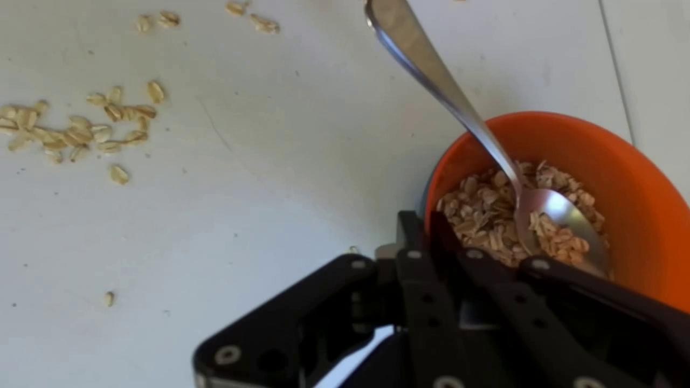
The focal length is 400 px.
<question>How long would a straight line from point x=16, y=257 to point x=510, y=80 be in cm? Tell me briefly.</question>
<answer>roughly 26.6 cm</answer>
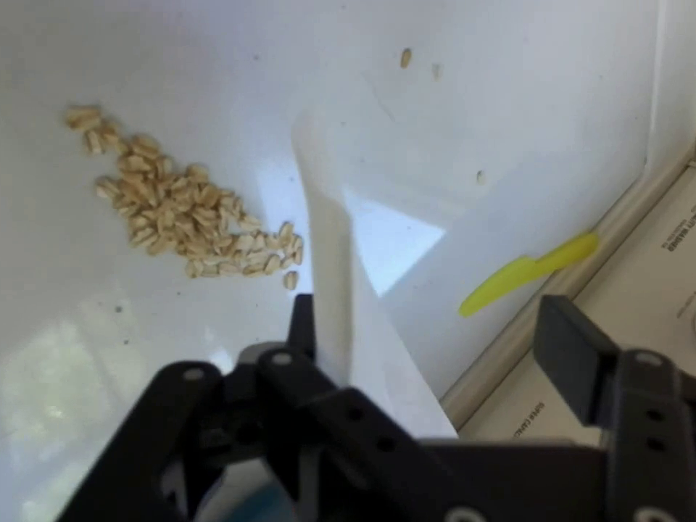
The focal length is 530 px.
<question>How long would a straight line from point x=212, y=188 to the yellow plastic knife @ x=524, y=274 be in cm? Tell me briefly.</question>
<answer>roughly 26.3 cm</answer>
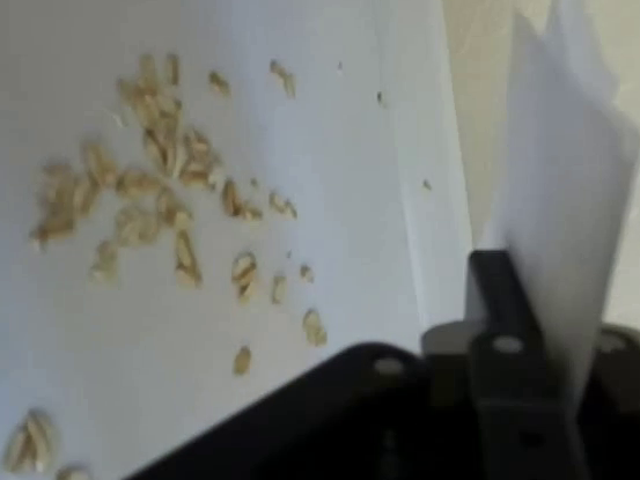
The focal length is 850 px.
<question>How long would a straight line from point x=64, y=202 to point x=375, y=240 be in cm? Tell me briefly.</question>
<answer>roughly 15.8 cm</answer>
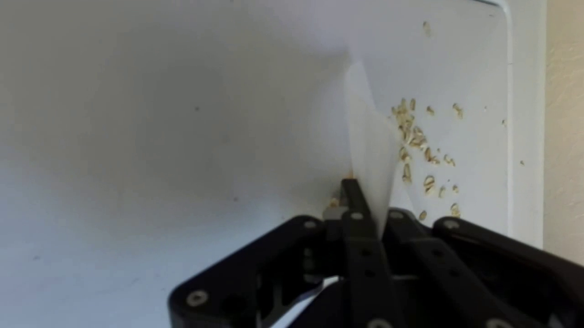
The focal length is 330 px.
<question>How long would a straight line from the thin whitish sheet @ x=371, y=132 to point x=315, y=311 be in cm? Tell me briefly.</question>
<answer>roughly 9.5 cm</answer>
